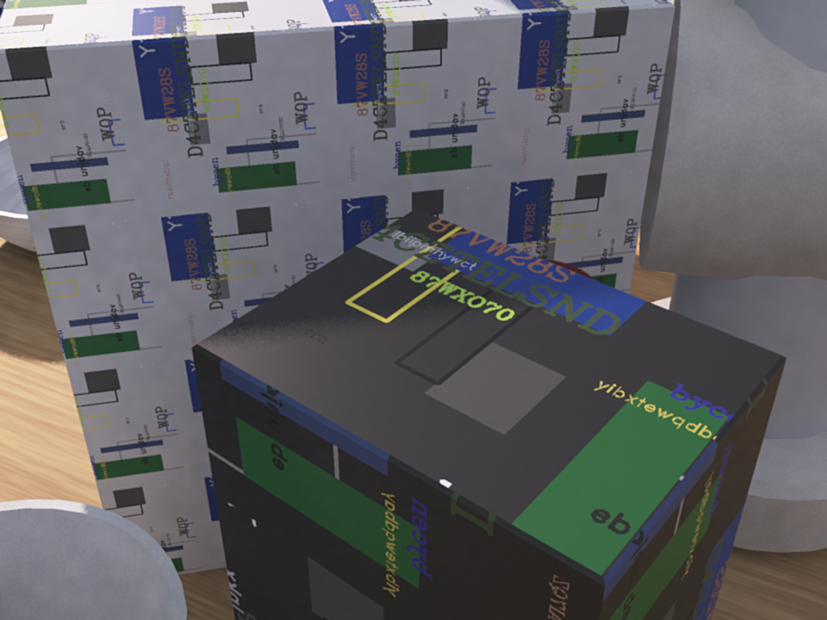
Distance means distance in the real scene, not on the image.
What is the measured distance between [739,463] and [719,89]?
141 millimetres

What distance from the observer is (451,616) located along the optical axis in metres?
0.177

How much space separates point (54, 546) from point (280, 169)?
116 millimetres

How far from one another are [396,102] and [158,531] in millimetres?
172

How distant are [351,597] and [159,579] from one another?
0.062m

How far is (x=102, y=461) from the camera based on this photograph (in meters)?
0.315

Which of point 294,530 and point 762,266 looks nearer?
point 294,530

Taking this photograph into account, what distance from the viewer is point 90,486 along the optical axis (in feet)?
1.275

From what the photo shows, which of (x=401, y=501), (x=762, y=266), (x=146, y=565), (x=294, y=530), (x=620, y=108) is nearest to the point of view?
(x=401, y=501)

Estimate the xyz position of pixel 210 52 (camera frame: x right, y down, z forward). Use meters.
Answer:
(-0.051, -0.065, 0.247)

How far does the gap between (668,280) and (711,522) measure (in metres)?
0.331

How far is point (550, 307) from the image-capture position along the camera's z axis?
0.665ft

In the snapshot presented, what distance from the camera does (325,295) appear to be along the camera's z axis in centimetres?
20.6

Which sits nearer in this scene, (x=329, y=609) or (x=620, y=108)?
(x=329, y=609)

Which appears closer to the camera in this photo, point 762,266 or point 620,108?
point 620,108

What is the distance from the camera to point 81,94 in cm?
24.6

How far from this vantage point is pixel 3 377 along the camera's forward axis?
443 mm

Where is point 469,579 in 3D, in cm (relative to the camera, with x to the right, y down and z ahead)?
(1.0, 4.6, 16.8)

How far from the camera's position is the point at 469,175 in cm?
28.3

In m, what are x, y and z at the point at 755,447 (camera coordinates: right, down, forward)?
(0.069, 0.028, 0.199)

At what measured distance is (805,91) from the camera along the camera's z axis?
0.946 ft

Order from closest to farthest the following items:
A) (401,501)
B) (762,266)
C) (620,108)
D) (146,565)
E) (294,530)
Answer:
(401,501) < (294,530) < (146,565) < (620,108) < (762,266)

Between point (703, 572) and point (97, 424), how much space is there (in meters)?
0.189
